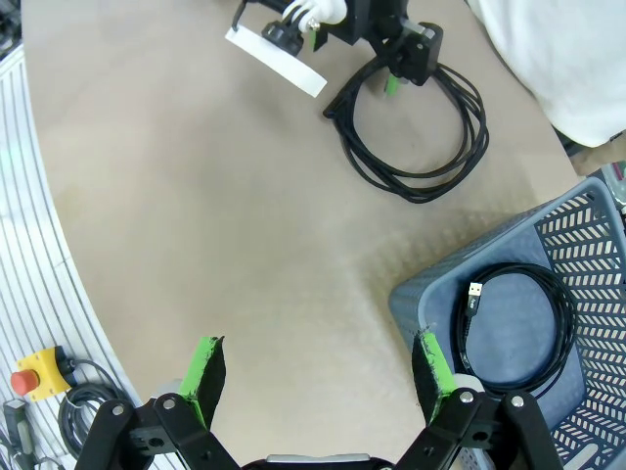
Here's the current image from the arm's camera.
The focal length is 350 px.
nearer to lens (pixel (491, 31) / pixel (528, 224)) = pixel (528, 224)
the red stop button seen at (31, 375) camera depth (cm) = 38.9
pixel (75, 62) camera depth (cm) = 35.5
